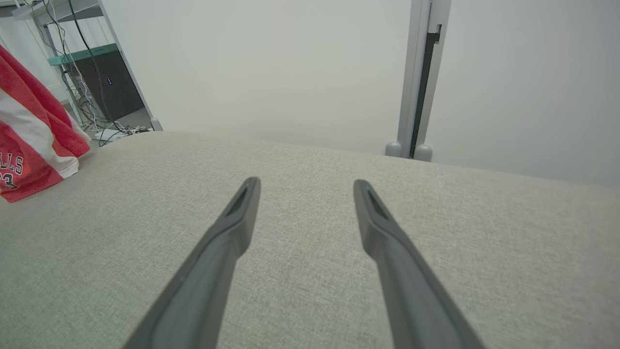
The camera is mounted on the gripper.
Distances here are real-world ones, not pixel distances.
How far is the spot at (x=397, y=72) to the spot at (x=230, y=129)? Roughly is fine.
59 centimetres
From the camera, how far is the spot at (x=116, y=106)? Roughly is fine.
187 centimetres
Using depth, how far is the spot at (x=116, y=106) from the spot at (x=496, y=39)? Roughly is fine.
241 centimetres
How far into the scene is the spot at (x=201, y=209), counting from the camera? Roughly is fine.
27 centimetres
